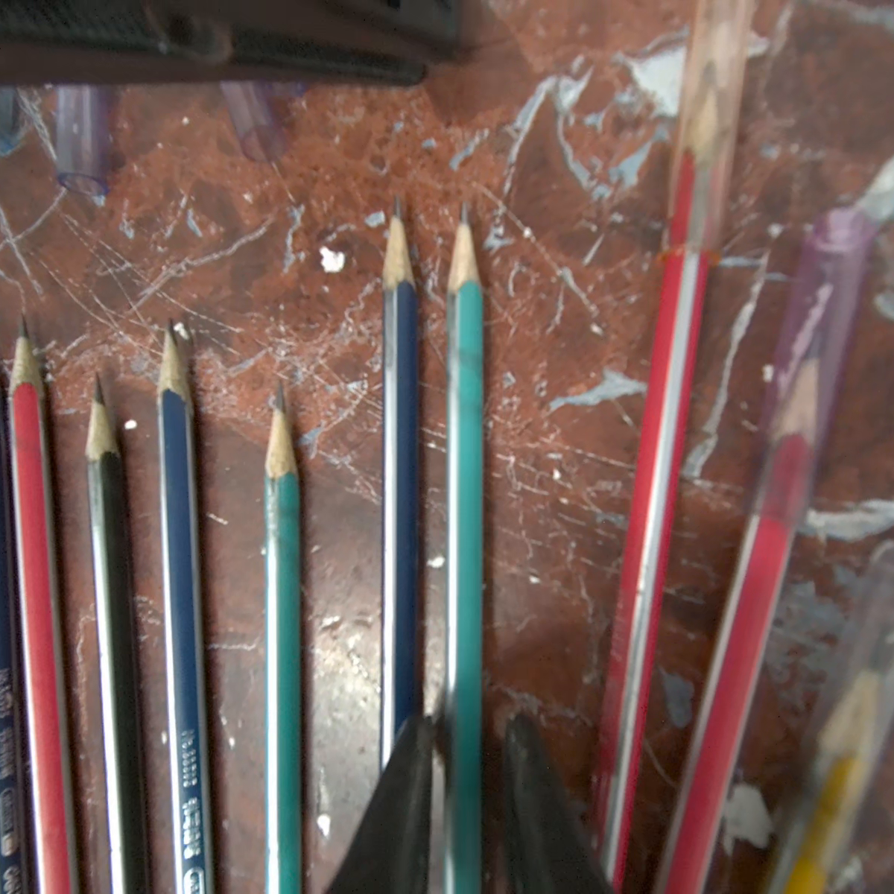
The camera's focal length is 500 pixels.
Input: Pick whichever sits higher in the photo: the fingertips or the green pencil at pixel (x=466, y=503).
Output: the green pencil at pixel (x=466, y=503)
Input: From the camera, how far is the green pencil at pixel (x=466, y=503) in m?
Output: 0.10 meters
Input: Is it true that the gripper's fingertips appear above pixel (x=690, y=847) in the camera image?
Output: yes
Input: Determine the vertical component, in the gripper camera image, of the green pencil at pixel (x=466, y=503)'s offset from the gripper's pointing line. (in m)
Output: up 0.04 meters
